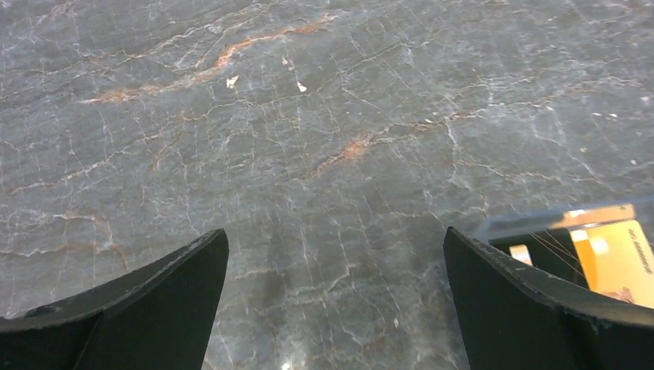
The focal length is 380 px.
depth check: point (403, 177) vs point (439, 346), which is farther My answer is point (403, 177).
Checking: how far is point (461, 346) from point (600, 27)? Close to 240 millimeters.
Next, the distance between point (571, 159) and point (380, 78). Estimated: 130 millimeters.
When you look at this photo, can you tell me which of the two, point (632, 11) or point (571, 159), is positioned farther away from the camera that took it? My answer is point (632, 11).
